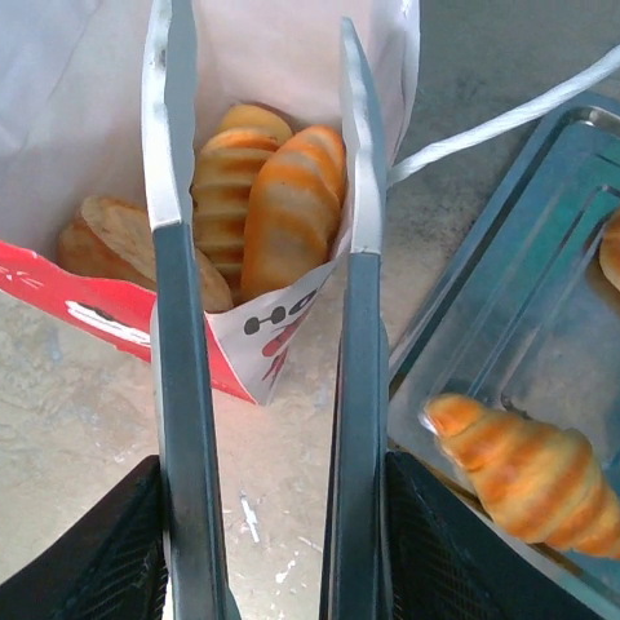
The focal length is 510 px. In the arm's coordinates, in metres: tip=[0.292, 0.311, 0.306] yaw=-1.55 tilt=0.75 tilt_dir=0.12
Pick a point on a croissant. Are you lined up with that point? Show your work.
Croissant: at (535, 474)
Spot straight below the gripper: (314, 451)
Gap right in the picture: about 0.140 m
Gap up in the picture: about -0.014 m
Picture right, in the arm's axes = (cos(yaw), sin(yaw)) = (cos(-1.55), sin(-1.55)) = (0.021, -1.000)
Picture up, in the arm's axes = (-sin(yaw), cos(yaw)) = (1.000, 0.021)
Move = gap right * picture right + gap up * picture up = 0.140 * (0.021, -1.000) + (-0.014) * (1.000, 0.021) = (-0.011, -0.140) m
Target = tip + move = (0.292, 0.311) + (-0.011, -0.140) = (0.281, 0.171) m
Distance to move = sqrt((-0.011)^2 + (-0.140)^2) = 0.140 m
Lined up (within 0.02 m)? 0.140 >= 0.02, so no
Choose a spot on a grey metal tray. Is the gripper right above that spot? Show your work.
Grey metal tray: at (523, 323)
Spot straight below the gripper: (314, 451)
Gap right in the picture: about 0.162 m
Gap up in the picture: about 0.095 m
Picture right, in the arm's axes = (cos(yaw), sin(yaw)) = (cos(-1.55), sin(-1.55)) = (0.021, -1.000)
Picture up, in the arm's axes = (-sin(yaw), cos(yaw)) = (1.000, 0.021)
Move = gap right * picture right + gap up * picture up = 0.162 * (0.021, -1.000) + 0.095 * (1.000, 0.021) = (0.098, -0.160) m
Target = tip + move = (0.292, 0.311) + (0.098, -0.160) = (0.390, 0.151) m
Distance to move = sqrt(0.098^2 + (-0.160)^2) = 0.188 m
Lined up (within 0.02 m)? 0.188 >= 0.02, so no
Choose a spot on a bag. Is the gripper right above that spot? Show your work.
Bag: at (25, 128)
Spot straight below the gripper: (314, 451)
Gap right in the picture: about -0.116 m
Gap up in the picture: about 0.138 m
Picture right, in the arm's axes = (cos(yaw), sin(yaw)) = (cos(-1.55), sin(-1.55)) = (0.021, -1.000)
Picture up, in the arm's axes = (-sin(yaw), cos(yaw)) = (1.000, 0.021)
Move = gap right * picture right + gap up * picture up = -0.116 * (0.021, -1.000) + 0.138 * (1.000, 0.021) = (0.136, 0.119) m
Target = tip + move = (0.292, 0.311) + (0.136, 0.119) = (0.428, 0.430) m
Distance to move = sqrt(0.136^2 + 0.119^2) = 0.181 m
Lined up (within 0.02 m)? 0.181 >= 0.02, so no
